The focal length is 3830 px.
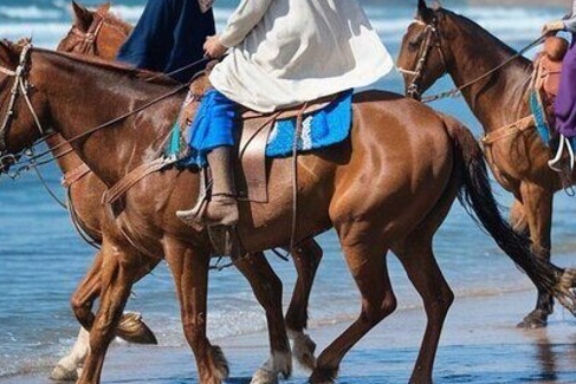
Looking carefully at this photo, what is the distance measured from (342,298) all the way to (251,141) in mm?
7944

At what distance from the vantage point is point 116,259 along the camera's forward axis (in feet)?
54.3

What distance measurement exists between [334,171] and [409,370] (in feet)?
9.39

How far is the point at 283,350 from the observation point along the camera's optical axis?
705 inches

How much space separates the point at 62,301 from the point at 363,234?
7.90m

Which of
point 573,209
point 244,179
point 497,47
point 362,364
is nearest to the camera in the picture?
point 244,179

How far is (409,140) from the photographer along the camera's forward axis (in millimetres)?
15442

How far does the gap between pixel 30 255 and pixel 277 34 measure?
1135 cm

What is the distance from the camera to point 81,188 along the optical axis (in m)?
17.9

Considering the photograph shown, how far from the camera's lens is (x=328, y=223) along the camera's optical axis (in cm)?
1596

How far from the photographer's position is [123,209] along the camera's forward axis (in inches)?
630

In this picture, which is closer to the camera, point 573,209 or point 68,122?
point 68,122

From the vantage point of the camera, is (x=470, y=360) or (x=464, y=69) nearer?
(x=470, y=360)

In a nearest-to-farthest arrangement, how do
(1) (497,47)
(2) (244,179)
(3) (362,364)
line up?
(2) (244,179)
(3) (362,364)
(1) (497,47)

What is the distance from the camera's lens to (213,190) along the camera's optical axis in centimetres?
1544

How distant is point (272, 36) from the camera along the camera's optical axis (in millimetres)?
15868

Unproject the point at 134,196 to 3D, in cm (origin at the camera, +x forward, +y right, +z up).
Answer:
(1585, -63, -2)

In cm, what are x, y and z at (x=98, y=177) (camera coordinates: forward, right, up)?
(1679, -83, 6)

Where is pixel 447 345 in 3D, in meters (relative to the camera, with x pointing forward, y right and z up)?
(19.85, 0.83, -0.80)

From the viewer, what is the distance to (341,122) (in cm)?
1560

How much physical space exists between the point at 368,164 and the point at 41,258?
11.6 m

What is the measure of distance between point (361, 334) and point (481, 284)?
910 cm
